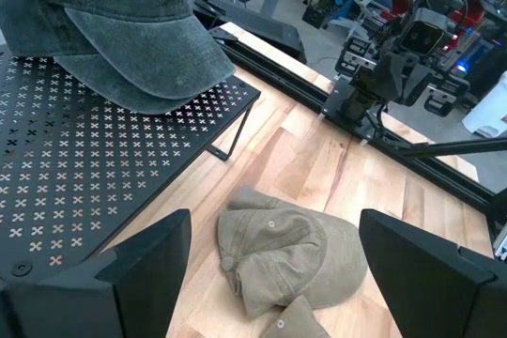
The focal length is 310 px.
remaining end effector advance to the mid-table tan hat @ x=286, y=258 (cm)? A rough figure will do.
20 cm
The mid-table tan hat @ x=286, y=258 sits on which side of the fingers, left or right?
Right
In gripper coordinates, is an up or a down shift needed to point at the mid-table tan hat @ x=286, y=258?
Down
